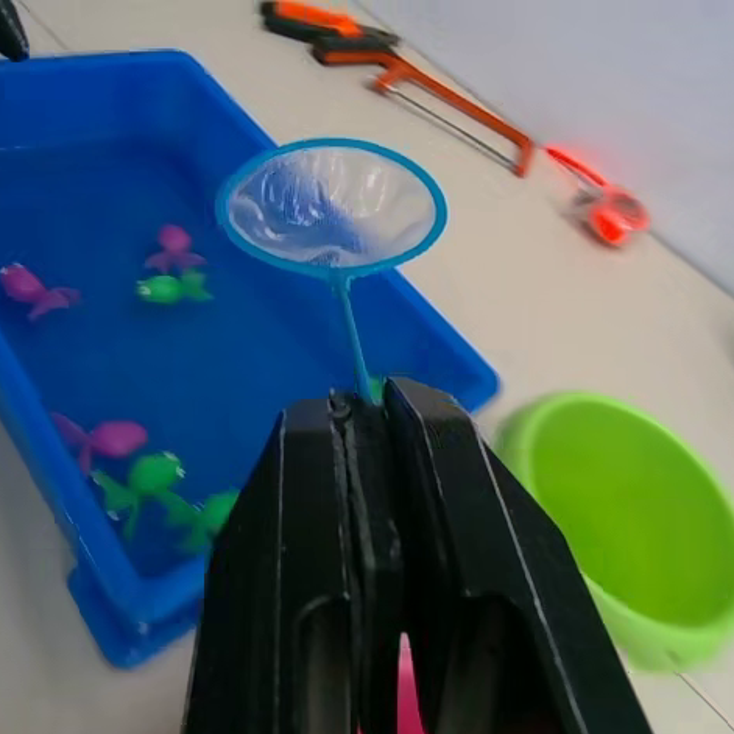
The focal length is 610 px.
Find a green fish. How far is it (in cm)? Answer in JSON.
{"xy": [161, 289], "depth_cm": 32.8}
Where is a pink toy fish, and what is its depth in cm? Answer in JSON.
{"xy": [19, 281], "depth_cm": 30.0}
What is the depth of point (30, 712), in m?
0.222
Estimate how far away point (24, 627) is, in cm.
23.7
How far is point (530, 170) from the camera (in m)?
0.628
